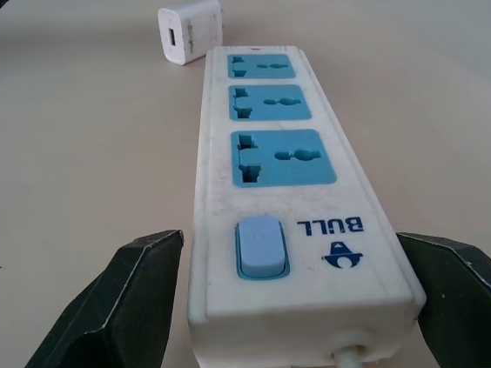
Operator: depth of the white charger seen at (190,26)
Robot: 10.1 inches
Operator: How broad is the blue switch?
Robot: 0.5 inches
Operator: What distance is the power strip seen at (302,273) from the camera at?
Robot: 3.2 inches
